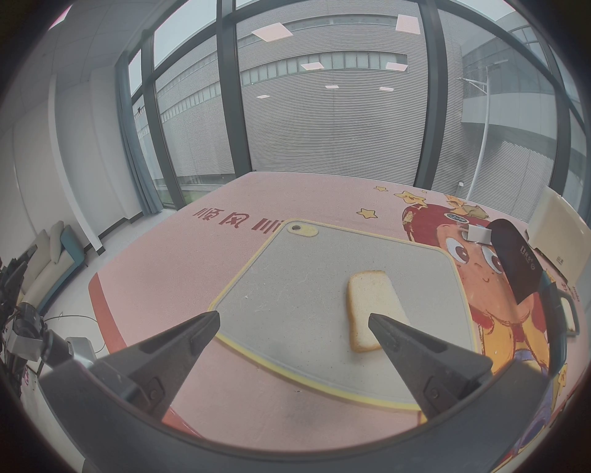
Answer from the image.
Input: Depth to the spot at pixel (253, 216), please.
Output: 29.4 centimetres
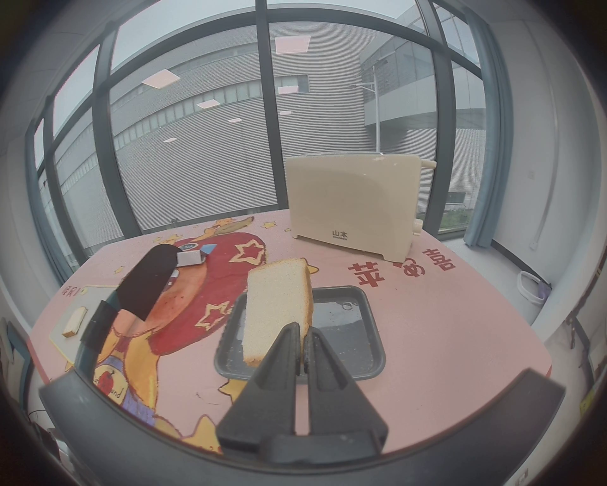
Input: Depth to the spot at pixel (396, 147), please.
Output: 111.4 centimetres
